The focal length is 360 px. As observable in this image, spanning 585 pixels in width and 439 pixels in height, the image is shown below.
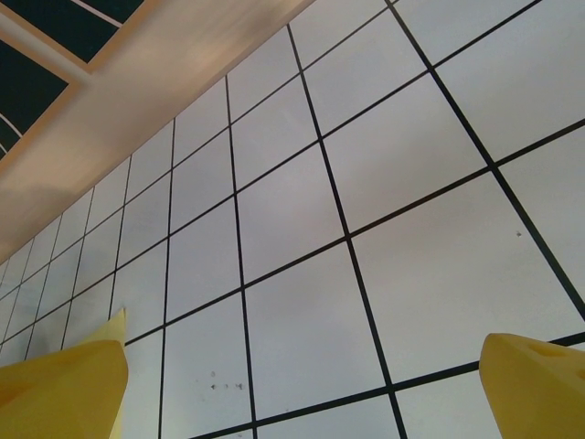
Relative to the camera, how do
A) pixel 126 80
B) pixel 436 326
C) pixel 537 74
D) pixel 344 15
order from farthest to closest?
pixel 126 80 → pixel 344 15 → pixel 537 74 → pixel 436 326

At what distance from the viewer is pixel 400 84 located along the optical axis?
280mm

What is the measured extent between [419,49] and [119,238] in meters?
0.400

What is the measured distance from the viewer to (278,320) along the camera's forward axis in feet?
0.859

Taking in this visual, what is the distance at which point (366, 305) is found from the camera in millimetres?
226

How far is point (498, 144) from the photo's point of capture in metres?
0.216

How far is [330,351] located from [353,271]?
54mm

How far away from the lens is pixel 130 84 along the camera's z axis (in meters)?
0.487

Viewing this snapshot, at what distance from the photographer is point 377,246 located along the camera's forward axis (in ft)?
0.779

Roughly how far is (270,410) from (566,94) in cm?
26.3

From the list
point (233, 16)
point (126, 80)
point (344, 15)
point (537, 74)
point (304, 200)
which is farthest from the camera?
point (126, 80)

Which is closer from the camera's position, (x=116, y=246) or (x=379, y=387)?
(x=379, y=387)

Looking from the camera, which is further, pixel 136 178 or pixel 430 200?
pixel 136 178

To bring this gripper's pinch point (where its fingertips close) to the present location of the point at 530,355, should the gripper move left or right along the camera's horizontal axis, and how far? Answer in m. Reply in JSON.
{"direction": "right", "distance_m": 0.048}

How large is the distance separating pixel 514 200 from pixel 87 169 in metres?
0.613

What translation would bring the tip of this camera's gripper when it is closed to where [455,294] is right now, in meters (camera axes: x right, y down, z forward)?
(0.088, 0.005, 0.104)

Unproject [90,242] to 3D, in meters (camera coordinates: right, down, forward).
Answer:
(-0.287, 0.028, 0.511)

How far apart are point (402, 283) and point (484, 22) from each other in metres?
0.198

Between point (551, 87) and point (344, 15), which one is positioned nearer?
point (551, 87)

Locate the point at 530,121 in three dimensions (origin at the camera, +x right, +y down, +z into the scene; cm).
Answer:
(14.0, -6.0, 21.0)

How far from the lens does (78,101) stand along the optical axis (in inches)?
19.56

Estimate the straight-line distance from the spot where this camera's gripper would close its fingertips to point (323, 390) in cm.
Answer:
14.6

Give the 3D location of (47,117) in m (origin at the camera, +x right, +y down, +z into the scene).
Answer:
(-0.349, -0.151, 0.510)

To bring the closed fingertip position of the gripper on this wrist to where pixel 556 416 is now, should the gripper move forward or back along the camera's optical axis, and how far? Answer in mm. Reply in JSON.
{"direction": "back", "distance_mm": 25}

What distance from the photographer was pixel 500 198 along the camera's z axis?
7.99 inches

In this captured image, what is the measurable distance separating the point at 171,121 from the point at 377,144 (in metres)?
0.343

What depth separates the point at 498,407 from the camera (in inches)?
3.41
